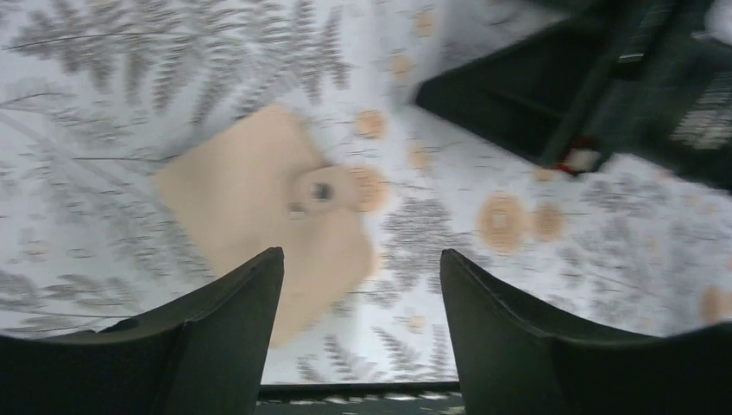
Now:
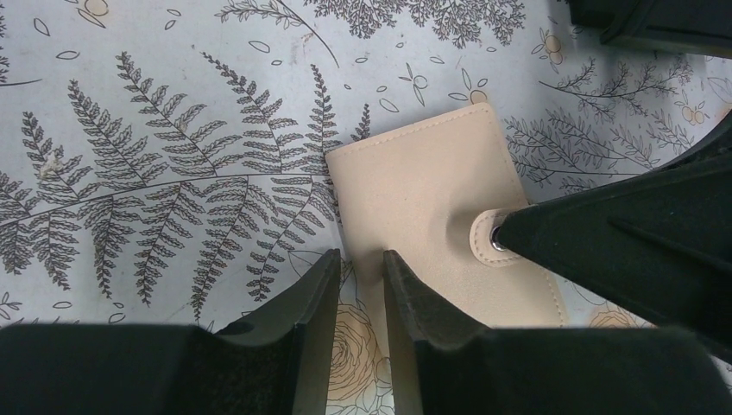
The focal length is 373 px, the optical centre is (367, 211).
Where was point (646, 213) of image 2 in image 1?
[506, 87]
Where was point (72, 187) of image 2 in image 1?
[113, 25]
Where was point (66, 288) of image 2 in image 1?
[105, 95]
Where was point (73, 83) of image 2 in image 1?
out of view
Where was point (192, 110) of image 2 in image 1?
out of view
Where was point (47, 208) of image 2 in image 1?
[94, 36]
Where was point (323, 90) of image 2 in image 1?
out of view
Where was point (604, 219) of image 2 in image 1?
[481, 90]
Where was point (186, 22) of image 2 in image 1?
out of view
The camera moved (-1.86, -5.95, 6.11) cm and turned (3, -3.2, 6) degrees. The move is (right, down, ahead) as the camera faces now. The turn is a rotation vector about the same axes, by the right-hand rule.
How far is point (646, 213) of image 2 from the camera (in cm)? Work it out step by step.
In image 1: (506, 87)
Lens distortion: small
Without the rotation = (506, 87) rotated by (-3, 3.2, -6) degrees = (515, 91)
Parallax in x = 515 - 646 = -131 px
Pixels from centre = 515 - 367 = 148 px
Depth = (focal length * move right - pixels from centre * move ahead) / parallax = (373 * (-1.86) - 148 * 6.11) / (-131) = (-693.78 - 904.28) / (-131) = -1598.06 / (-131) = 12.2 cm
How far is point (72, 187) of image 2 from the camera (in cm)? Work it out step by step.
In image 1: (113, 25)
Lens distortion: small
Without the rotation = (113, 25) rotated by (-3, 3.2, -6) degrees = (132, 80)
Parallax in y = 80 - 187 = -107 px
Pixels from centre = 80 - 211 = -131 px
Depth = (focal length * move down - pixels from centre * move ahead) / parallax = (373 * (-5.95) - (-131) * 6.11) / (-107) = (-2219.35 - (-800.41)) / (-107) = -1418.94 / (-107) = 13.3 cm
